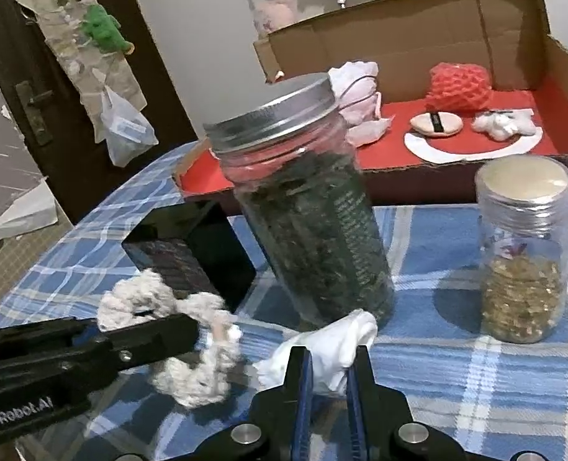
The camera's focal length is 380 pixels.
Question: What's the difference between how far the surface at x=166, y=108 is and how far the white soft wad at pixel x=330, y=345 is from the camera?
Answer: Approx. 160.8 centimetres.

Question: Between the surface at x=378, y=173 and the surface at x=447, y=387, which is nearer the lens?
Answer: The surface at x=447, y=387.

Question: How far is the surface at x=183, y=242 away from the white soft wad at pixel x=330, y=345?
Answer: Approx. 12.7 centimetres.

